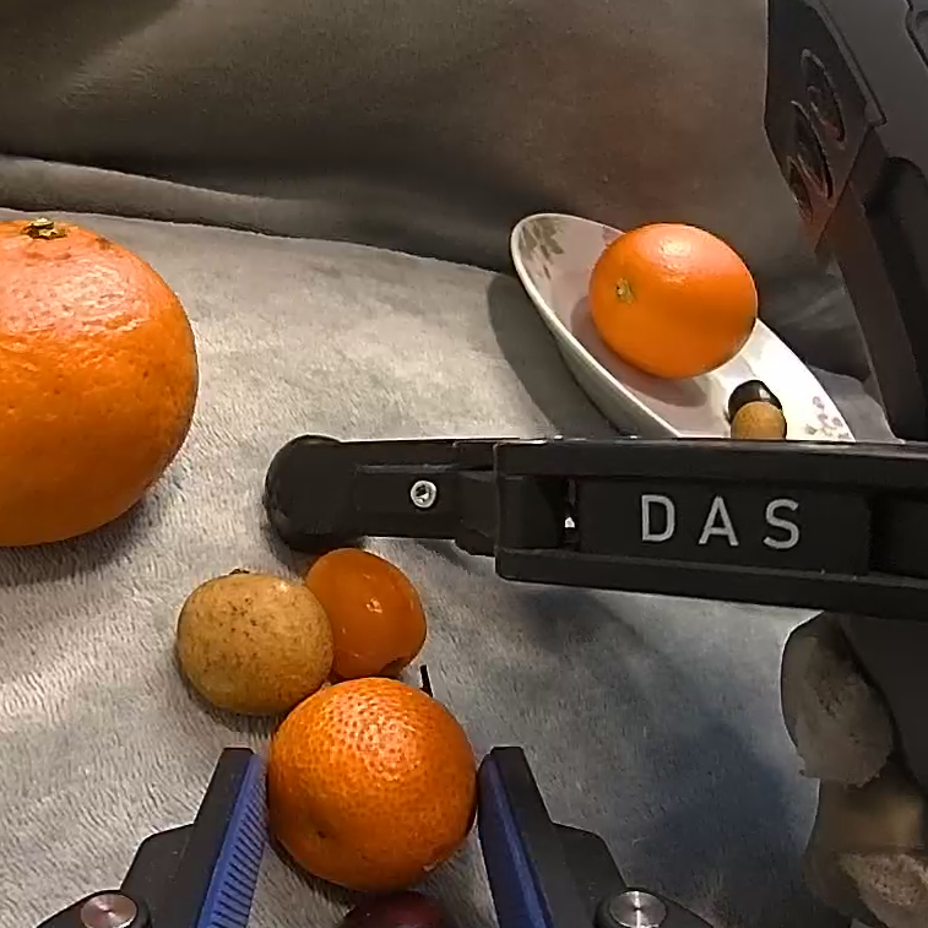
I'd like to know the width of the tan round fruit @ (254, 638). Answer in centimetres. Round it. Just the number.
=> 3
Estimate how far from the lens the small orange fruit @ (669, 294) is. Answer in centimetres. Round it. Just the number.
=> 25
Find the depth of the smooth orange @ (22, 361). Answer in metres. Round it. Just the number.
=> 0.11
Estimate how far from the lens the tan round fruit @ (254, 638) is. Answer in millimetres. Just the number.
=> 131
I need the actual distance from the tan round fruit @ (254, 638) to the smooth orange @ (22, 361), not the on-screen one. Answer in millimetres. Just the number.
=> 63
